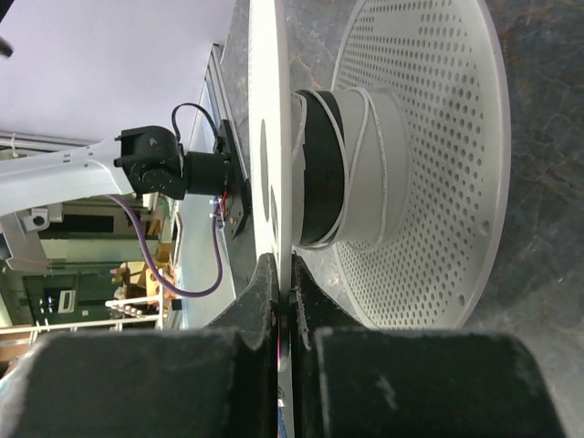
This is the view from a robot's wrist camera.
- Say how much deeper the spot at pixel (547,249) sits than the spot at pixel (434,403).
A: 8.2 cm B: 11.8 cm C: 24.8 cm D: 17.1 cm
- B
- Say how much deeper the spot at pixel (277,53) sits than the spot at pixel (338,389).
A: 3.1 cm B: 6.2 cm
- B
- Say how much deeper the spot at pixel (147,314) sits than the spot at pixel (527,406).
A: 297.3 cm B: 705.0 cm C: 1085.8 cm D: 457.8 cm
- A
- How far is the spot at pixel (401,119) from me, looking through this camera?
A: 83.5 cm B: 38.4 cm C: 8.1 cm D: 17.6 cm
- D
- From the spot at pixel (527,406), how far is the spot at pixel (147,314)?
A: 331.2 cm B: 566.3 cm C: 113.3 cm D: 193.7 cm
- A
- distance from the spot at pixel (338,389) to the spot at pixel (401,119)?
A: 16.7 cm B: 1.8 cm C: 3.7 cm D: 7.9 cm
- A
